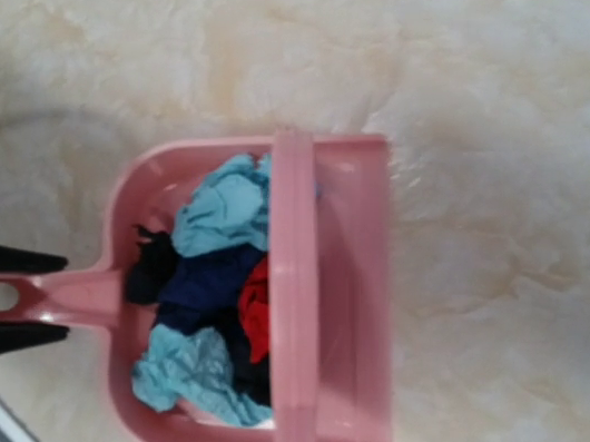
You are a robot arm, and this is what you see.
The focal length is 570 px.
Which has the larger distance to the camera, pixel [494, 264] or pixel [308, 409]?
pixel [494, 264]
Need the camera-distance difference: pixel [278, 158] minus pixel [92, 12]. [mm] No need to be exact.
-159 millimeters
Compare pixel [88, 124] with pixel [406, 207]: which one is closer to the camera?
pixel [406, 207]
